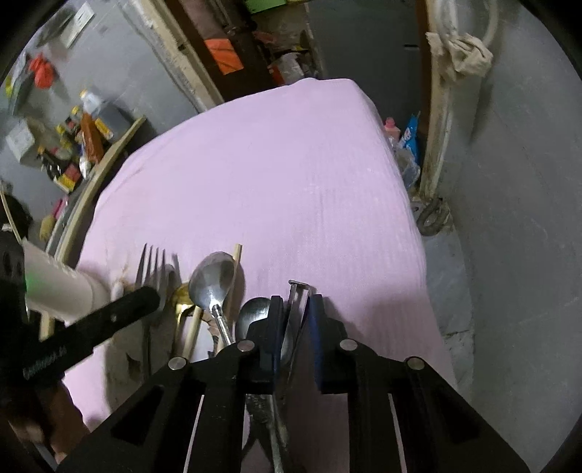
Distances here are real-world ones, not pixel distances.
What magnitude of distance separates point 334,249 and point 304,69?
154.6 cm

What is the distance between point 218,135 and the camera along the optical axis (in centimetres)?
24.2

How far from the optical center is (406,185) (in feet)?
2.81

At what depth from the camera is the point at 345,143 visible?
0.18m

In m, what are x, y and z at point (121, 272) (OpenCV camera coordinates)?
(-0.188, 0.029, 0.192)

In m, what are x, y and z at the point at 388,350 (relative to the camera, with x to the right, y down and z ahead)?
(0.051, 0.056, 0.102)

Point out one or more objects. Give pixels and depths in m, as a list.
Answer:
- darker spoon [255, 313]: 0.126 m
- chopstick [235, 269]: 0.148 m

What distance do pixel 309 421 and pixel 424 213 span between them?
97.6 centimetres

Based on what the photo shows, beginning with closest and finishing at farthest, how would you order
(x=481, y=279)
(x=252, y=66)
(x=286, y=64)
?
1. (x=481, y=279)
2. (x=252, y=66)
3. (x=286, y=64)

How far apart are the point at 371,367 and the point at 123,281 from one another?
235 mm

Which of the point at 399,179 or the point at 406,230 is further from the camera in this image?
the point at 399,179

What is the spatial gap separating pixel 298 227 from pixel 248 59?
1.36 meters

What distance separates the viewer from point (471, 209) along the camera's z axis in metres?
0.62

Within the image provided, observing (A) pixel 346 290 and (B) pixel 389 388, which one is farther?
(A) pixel 346 290

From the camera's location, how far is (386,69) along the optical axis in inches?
26.23

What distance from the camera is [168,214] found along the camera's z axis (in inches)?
8.07

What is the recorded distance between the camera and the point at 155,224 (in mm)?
205

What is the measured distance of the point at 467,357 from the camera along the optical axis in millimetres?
565
